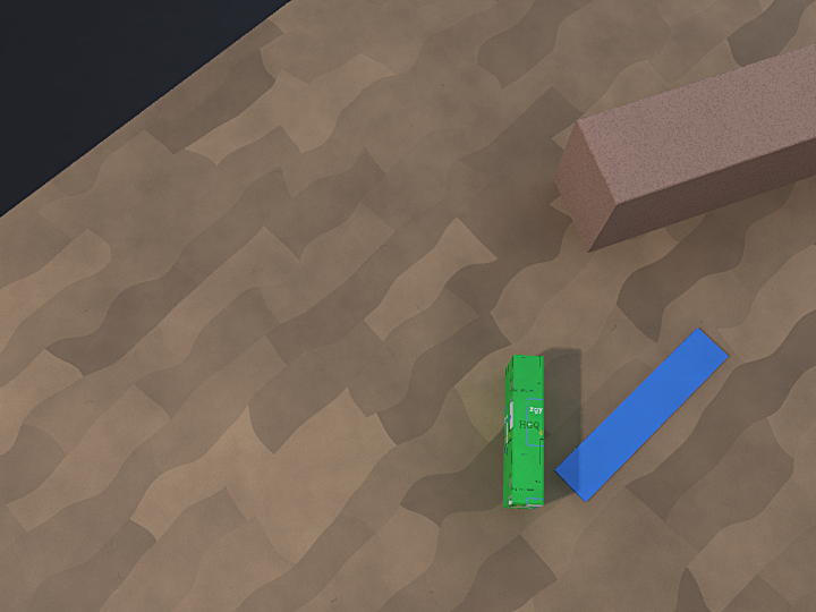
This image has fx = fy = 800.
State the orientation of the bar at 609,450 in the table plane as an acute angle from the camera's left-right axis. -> 43 degrees
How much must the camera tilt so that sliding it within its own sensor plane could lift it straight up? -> 72 degrees
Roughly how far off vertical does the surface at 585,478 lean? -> 90 degrees
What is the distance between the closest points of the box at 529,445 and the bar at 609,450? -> 0.5 in
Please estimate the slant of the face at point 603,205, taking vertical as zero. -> 0 degrees
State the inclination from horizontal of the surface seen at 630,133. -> 0 degrees
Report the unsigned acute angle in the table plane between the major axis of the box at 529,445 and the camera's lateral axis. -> 87 degrees
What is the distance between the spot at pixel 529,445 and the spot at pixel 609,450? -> 2.6 in
